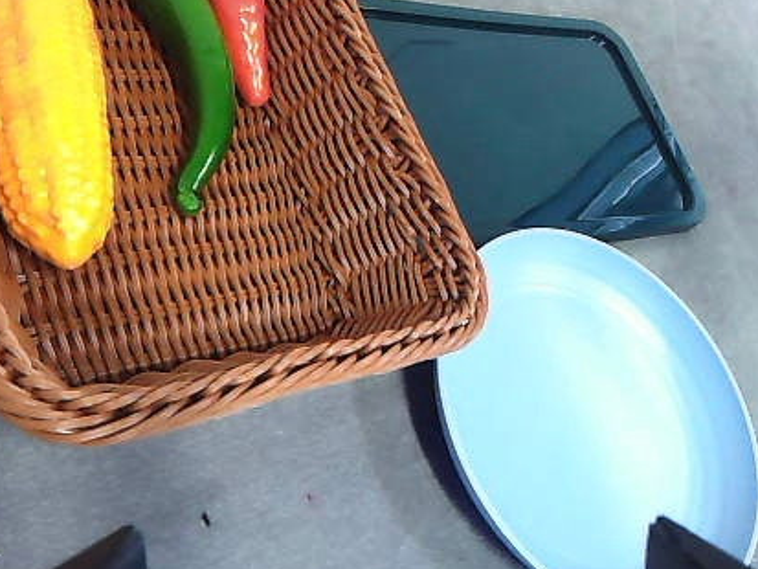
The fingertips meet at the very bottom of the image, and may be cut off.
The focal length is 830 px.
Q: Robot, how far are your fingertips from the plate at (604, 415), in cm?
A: 32.9 cm
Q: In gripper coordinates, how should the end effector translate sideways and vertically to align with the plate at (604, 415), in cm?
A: 10.6 cm to the right, then 11.6 cm down
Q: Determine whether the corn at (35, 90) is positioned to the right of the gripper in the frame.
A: Nope
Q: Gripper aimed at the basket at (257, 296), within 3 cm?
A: Nope
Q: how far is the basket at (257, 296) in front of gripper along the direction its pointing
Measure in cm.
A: 22.9 cm
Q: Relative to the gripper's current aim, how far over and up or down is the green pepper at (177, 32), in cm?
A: 9.6 cm to the left, then 7.1 cm up
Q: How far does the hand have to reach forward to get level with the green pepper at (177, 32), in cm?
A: 27.7 cm
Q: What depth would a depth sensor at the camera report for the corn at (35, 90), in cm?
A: 28.2 cm
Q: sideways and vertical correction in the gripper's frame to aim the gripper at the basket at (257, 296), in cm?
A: 6.0 cm to the left, then 3.3 cm down
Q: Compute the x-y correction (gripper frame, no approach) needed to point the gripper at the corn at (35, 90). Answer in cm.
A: 12.4 cm to the left, then 5.2 cm up
